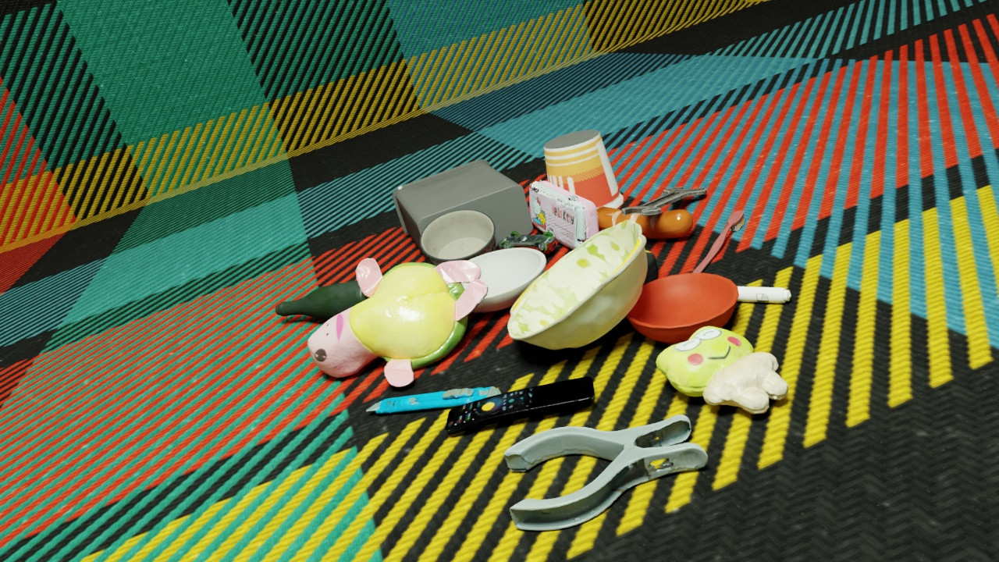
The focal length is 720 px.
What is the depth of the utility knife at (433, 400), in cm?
76.8
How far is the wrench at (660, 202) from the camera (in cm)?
103.9
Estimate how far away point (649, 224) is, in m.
1.010
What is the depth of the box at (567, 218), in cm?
110.5
